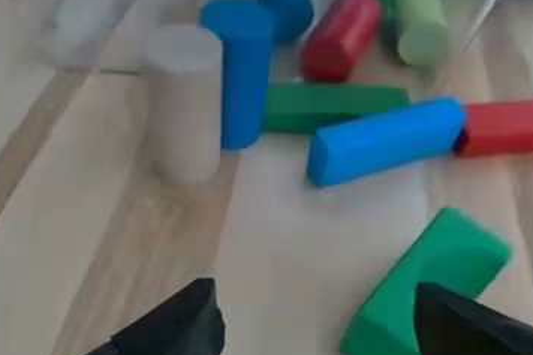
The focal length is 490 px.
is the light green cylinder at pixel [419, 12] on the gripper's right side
Yes
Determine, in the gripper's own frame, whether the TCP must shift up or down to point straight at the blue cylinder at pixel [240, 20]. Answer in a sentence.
In the gripper's frame, pointing straight at the blue cylinder at pixel [240, 20] requires the gripper to move up.
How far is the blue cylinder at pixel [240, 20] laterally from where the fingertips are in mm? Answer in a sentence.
It's 25 millimetres left.
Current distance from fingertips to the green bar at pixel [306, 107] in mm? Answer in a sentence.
Distance is 142 millimetres.
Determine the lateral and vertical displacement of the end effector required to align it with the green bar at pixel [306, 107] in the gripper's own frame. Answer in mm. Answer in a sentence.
To center the green bar at pixel [306, 107] on the tool axis, the gripper moves 4 millimetres right and 23 millimetres up.
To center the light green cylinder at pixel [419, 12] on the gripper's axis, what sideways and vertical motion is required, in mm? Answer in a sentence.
Move the gripper 67 millimetres right and 67 millimetres up.
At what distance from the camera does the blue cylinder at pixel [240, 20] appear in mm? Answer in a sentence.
That's 191 millimetres.
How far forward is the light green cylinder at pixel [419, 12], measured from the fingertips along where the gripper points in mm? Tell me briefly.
191 millimetres.
